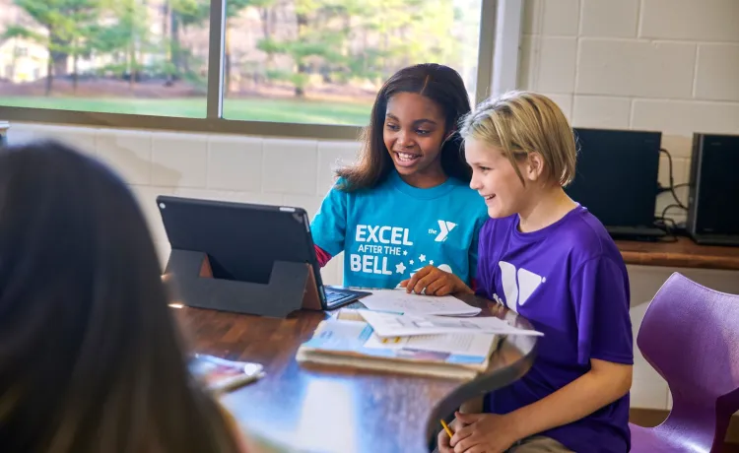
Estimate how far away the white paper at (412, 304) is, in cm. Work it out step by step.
Opposite edges: (358, 300), (480, 310)
Real size ≈ 24.9 cm
Size in the image = √((480 - 358)² + (310 - 300)²) = 122 px
Focal length ≈ 820 px
Depth = focal length × real size / size in the image = 820 × 24.9 / 122 = 167.4 cm
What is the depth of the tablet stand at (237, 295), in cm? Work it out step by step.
Opposite edges: (163, 276), (318, 293)
Real size ≈ 30.5 cm
Size in the image = √((318 - 163)² + (293 - 276)²) = 156 px
Depth = focal length × real size / size in the image = 820 × 30.5 / 156 = 160.3 cm
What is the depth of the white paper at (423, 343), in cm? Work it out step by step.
Opposite edges: (367, 339), (497, 345)
Real size ≈ 21.8 cm
Size in the image = √((497 - 367)² + (345 - 339)²) = 130 px
Depth = focal length × real size / size in the image = 820 × 21.8 / 130 = 137.5 cm
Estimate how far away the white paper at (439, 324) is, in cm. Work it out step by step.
Opposite edges: (368, 323), (540, 332)
Real size ≈ 31.0 cm
Size in the image = √((540 - 368)² + (332 - 323)²) = 172 px
Depth = focal length × real size / size in the image = 820 × 31.0 / 172 = 147.8 cm
